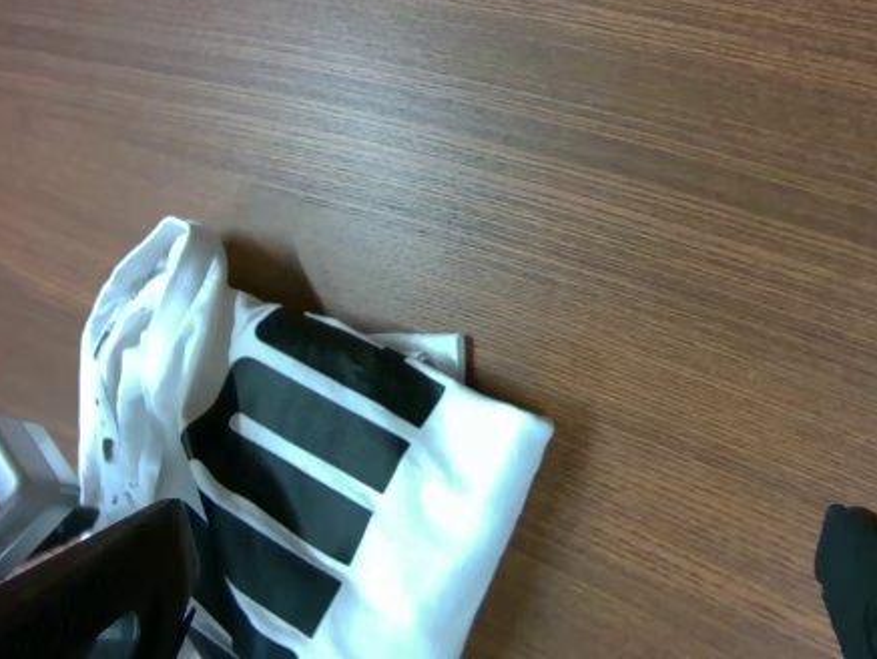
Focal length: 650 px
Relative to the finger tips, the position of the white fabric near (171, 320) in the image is higher.
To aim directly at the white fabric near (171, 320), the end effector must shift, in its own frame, down.
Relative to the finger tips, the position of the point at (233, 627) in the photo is lower.
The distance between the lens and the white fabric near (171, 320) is 28.0 cm.
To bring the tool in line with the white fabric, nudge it left.
